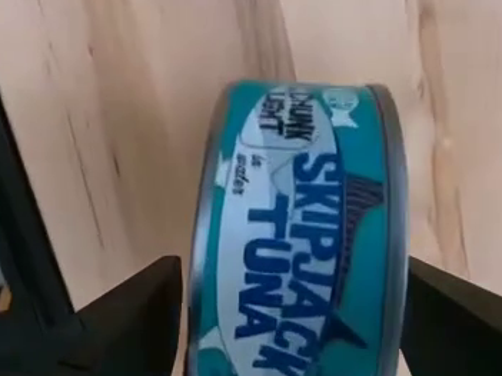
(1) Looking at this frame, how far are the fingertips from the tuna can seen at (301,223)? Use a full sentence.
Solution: The tuna can lies roughly 33mm from the fingertips.
